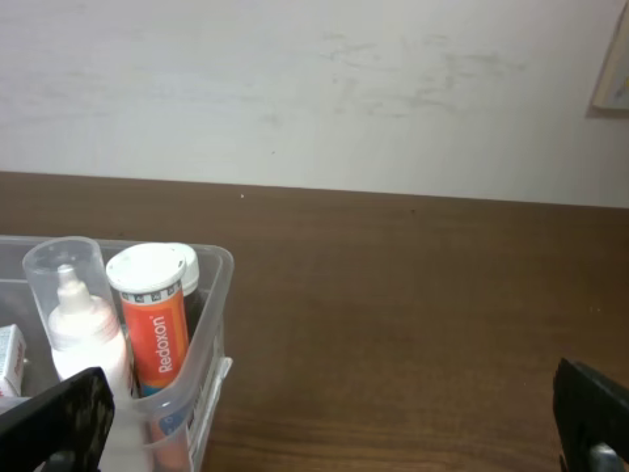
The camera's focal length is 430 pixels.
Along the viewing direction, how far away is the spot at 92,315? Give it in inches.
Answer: 7.3
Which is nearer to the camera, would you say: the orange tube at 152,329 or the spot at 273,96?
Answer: orange tube at 152,329
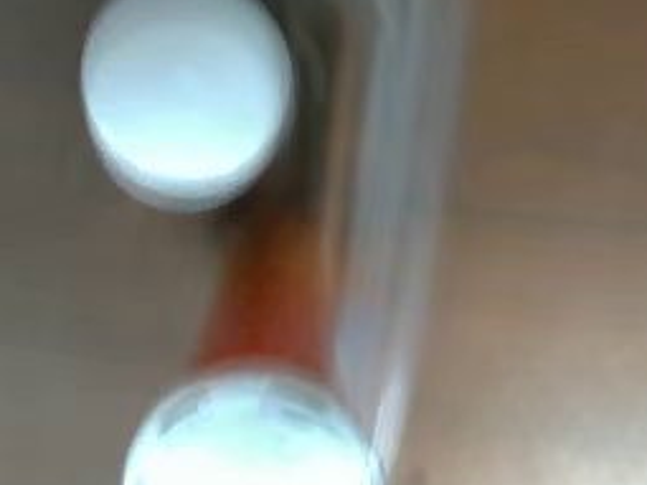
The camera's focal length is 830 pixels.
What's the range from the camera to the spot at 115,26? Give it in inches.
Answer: 5.2
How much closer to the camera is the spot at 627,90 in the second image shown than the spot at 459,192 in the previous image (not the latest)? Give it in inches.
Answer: 14.8
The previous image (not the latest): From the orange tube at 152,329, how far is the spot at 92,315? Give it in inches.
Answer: 1.0
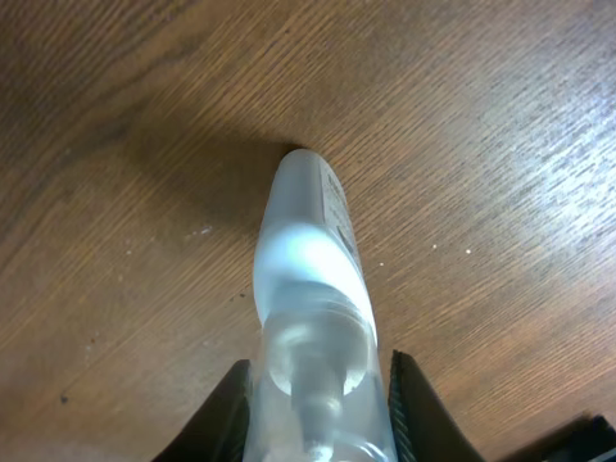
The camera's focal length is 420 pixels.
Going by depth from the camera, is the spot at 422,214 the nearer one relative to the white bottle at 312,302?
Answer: No.
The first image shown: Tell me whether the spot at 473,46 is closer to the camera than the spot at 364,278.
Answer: No.
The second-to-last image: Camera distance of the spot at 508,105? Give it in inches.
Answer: 9.6
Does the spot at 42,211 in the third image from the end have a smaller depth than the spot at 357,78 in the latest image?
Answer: No.
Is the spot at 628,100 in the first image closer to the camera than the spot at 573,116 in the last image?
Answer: No.
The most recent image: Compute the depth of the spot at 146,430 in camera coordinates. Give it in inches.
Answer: 10.6
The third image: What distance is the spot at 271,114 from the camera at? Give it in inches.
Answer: 7.4
